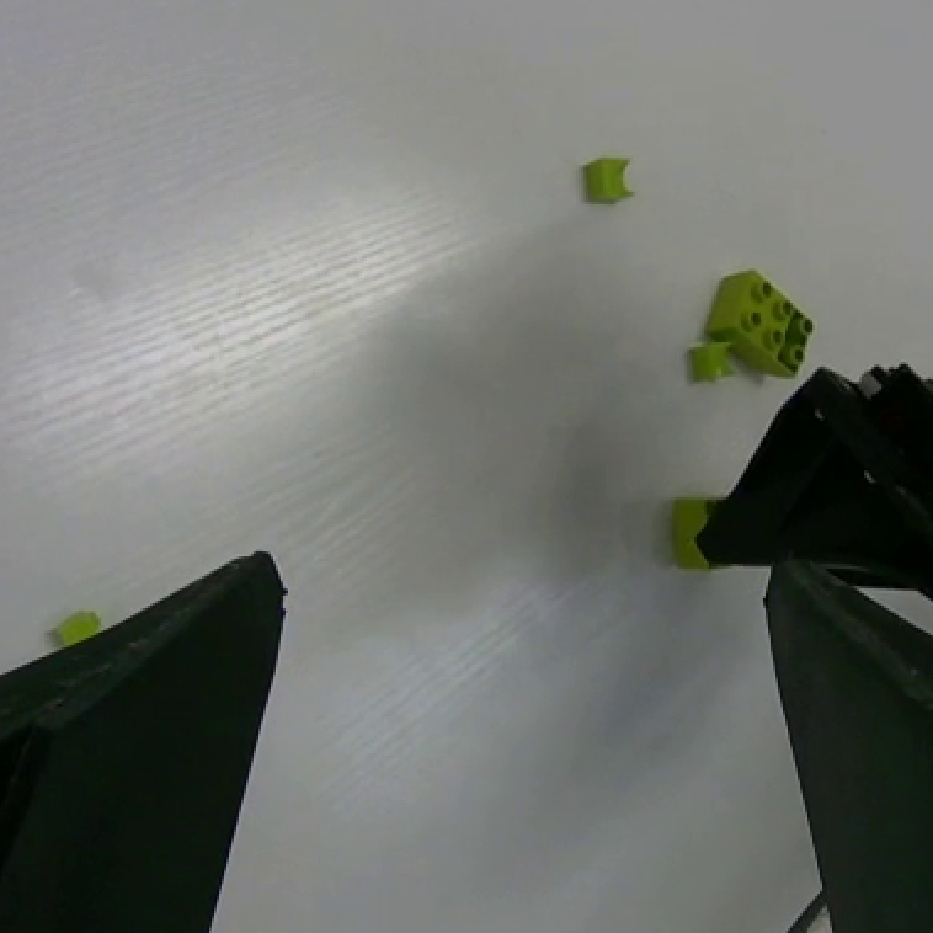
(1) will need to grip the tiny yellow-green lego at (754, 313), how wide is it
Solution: Roughly 35 millimetres
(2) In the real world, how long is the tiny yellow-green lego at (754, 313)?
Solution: Roughly 52 millimetres
